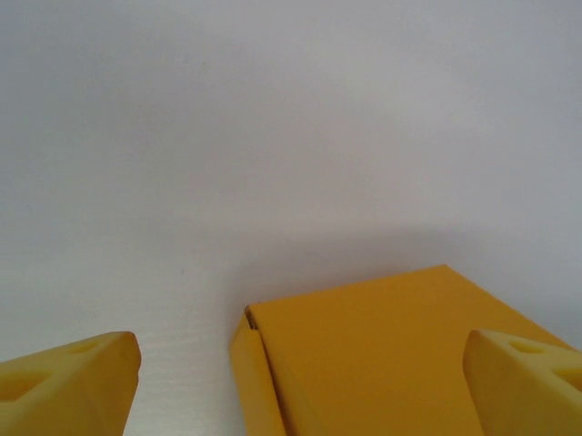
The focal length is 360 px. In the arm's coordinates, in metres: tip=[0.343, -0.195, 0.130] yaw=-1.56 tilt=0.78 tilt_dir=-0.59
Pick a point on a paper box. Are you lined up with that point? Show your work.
Paper box: pixel (364, 354)
Going straight down, the gripper lands at: (193, 313)
Offset right in the image ≈ 0.060 m
Offset up in the image ≈ -0.015 m
Image right, in the arm's axes = (cos(yaw), sin(yaw)) = (cos(-1.56), sin(-1.56)) = (0.011, -1.000)
Image up, in the arm's axes = (-sin(yaw), cos(yaw)) = (1.000, 0.011)
Move = offset right · image right + offset up · image up = 0.060 · (0.011, -1.000) + (-0.015) · (1.000, 0.011) = (-0.014, -0.060) m
Target = tip + move = (0.343, -0.195) + (-0.014, -0.060) = (0.329, -0.255) m
Distance to move = √((-0.014)² + (-0.060)²) = 0.062 m
Lined up (within 0.02 m)? 0.062 ≥ 0.02, so no
